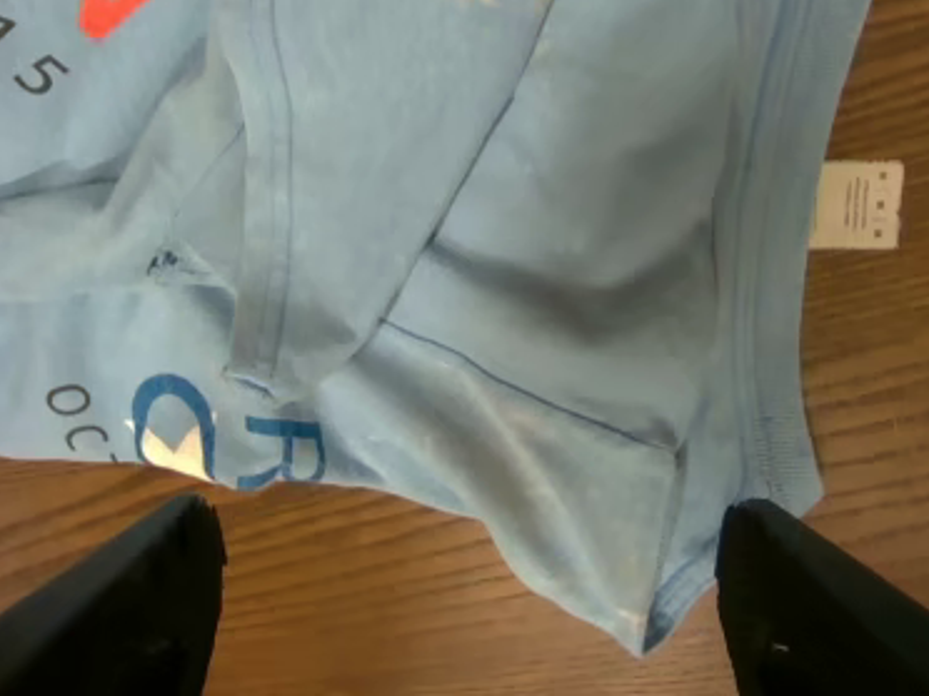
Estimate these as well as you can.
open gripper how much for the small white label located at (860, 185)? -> 23 millimetres
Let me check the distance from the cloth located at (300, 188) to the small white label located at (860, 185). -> 169 millimetres
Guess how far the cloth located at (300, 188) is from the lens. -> 259 millimetres
